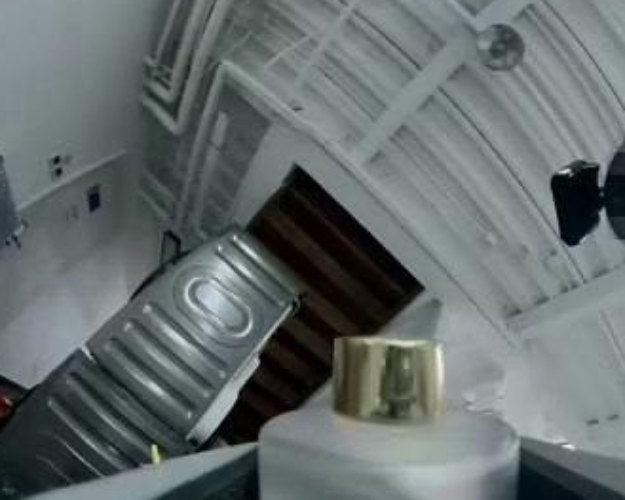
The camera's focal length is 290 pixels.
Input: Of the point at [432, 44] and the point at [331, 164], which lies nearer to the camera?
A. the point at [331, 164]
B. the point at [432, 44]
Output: B
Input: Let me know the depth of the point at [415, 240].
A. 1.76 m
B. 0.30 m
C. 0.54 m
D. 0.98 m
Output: A
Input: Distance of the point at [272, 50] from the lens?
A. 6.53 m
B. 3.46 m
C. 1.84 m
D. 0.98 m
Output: C
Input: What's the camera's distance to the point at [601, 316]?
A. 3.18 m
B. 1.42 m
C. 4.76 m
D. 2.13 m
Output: B
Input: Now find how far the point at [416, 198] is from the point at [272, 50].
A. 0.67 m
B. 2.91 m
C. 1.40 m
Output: C
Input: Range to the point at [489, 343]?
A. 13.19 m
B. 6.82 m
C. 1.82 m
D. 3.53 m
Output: C
